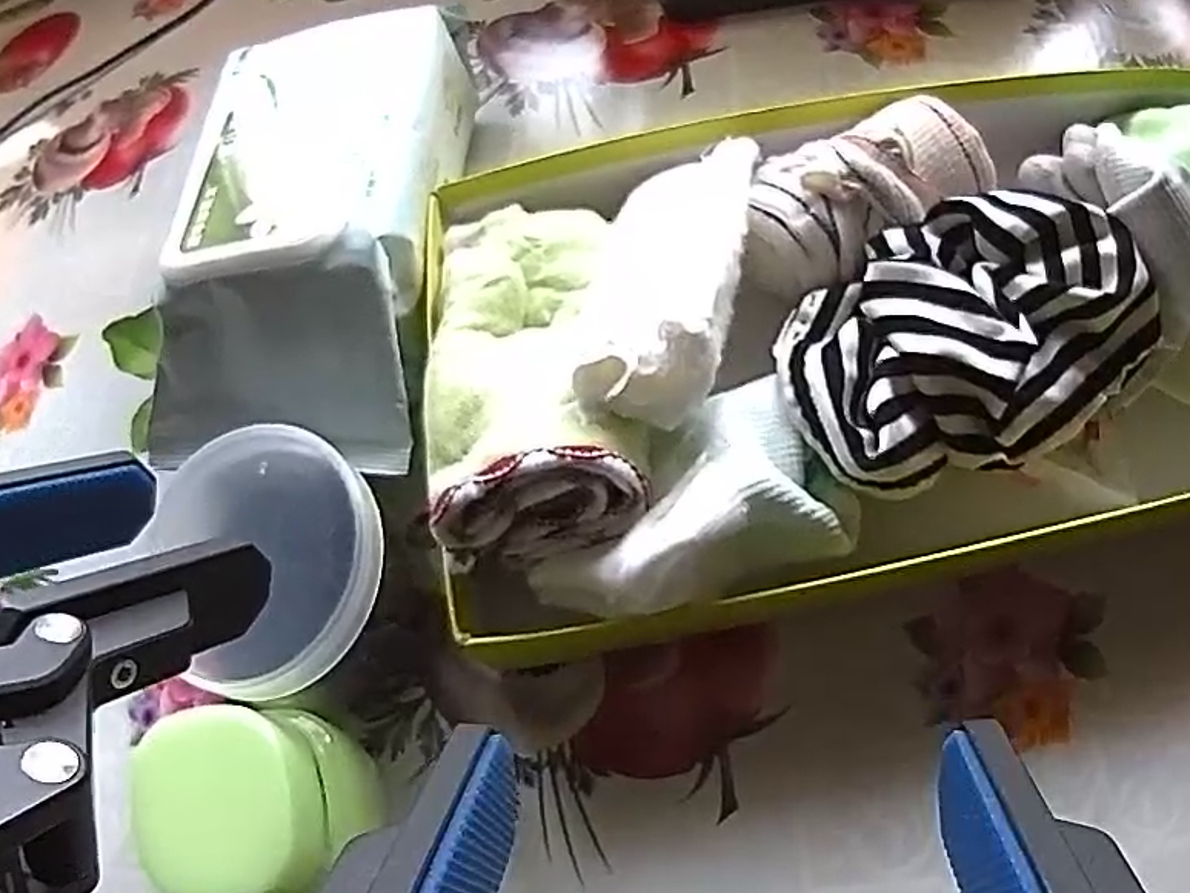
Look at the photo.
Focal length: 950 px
- Would you say the black-and-white striped cloth @ x=1000, y=317 is narrower than 100 millimeters? True or false?
= true
- Right or left: which way would the black-and-white striped cloth @ x=1000, y=317 need to move to be horizontally centred in the frame?
= left
